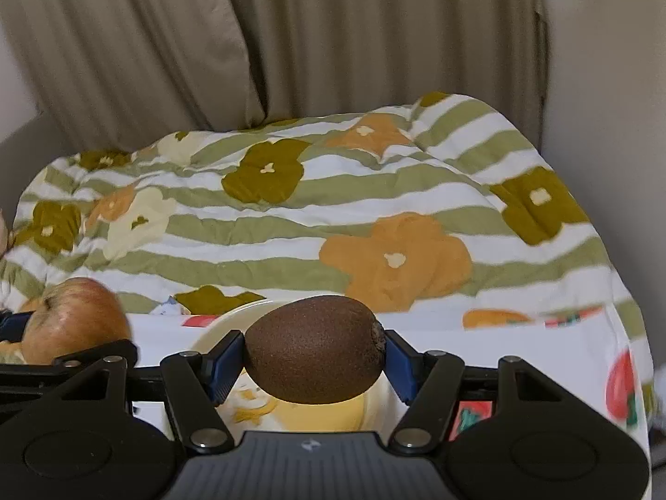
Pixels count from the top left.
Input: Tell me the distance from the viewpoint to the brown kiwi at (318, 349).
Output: 119 millimetres
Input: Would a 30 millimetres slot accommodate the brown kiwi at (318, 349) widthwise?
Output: No
